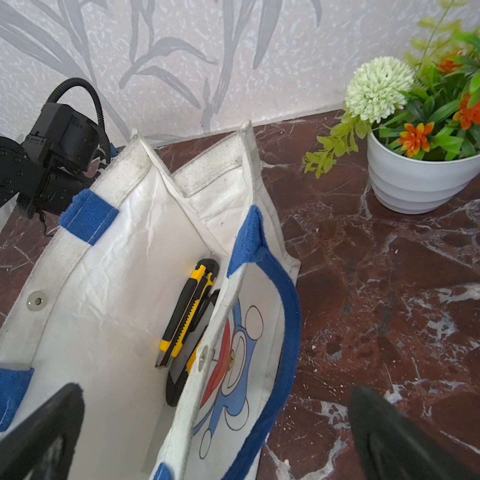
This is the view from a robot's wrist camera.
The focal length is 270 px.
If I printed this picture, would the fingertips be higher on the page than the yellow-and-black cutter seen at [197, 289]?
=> no
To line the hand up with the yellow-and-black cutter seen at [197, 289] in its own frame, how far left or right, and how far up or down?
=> 26 millimetres left, then 141 millimetres down
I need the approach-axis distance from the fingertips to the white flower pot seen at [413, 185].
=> 243 millimetres
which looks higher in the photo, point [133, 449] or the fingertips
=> the fingertips
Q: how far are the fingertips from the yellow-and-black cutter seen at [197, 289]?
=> 294 millimetres
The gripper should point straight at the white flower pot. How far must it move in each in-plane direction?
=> 227 millimetres right, then 4 millimetres up
